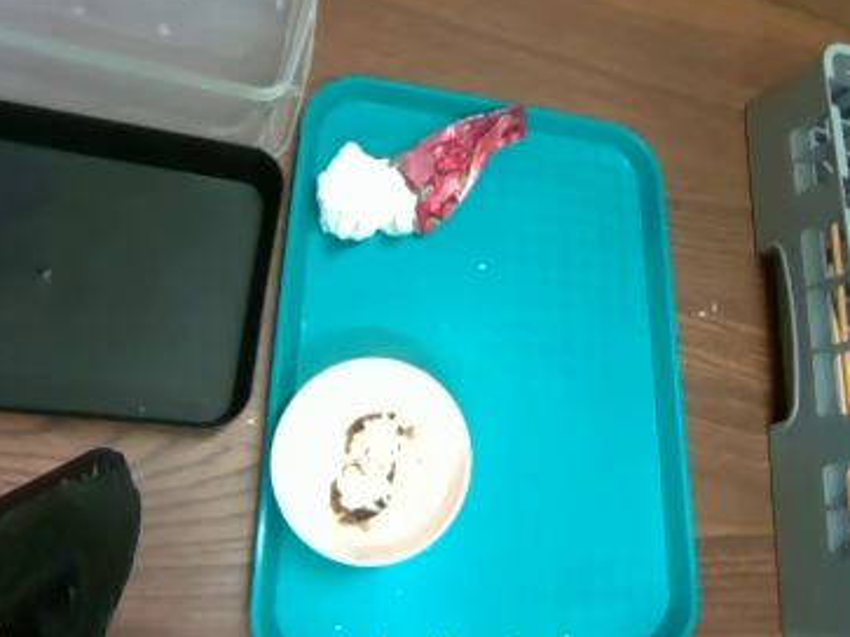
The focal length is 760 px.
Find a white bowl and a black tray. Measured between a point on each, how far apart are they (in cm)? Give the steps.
White bowl: pixel (373, 385), depth ≈ 48.4 cm
Black tray: pixel (15, 251), depth ≈ 47.1 cm
Gap across the image ≈ 23.8 cm
Depth gap = 48.4 - 47.1 = 1.3 cm
Straight-line distance = sqrt(gap across the image^2 + depth gap^2) = sqrt(23.8^2 + 1.3^2) = 23.8 cm
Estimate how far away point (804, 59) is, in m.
0.80
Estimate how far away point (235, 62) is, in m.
0.56
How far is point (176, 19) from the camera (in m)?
0.56
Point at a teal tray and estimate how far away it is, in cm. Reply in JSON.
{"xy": [518, 300], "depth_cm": 58.0}
